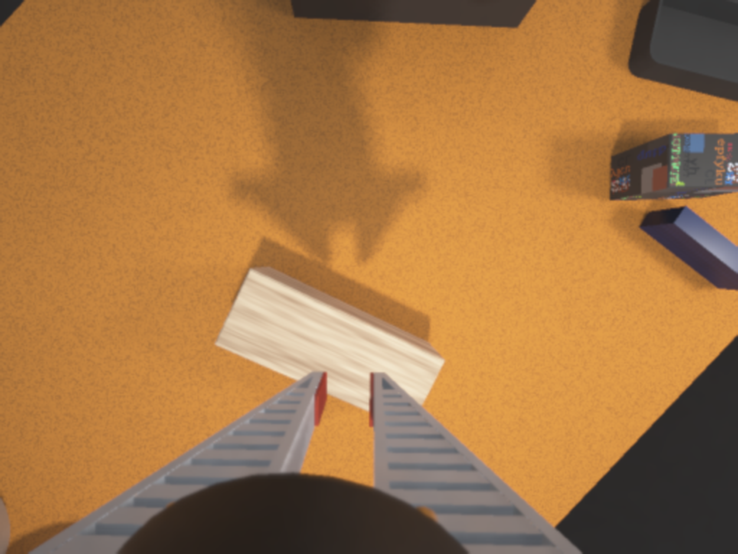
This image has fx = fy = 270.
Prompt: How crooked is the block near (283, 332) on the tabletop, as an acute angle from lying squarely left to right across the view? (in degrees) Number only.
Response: 26

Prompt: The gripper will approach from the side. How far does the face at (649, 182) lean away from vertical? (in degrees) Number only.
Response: 0

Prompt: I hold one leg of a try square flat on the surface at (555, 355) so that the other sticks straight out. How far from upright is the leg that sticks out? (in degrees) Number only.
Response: 0

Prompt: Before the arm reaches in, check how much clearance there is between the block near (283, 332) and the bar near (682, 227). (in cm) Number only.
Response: 20.0

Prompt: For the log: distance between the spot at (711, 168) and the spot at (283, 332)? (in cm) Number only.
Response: 30.4

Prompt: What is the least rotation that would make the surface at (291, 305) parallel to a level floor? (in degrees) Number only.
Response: 0

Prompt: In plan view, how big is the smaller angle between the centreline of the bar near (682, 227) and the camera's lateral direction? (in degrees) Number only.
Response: 34

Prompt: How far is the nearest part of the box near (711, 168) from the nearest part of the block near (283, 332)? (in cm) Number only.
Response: 18.8

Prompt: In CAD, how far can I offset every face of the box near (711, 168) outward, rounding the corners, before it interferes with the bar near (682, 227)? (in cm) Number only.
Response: 0.9

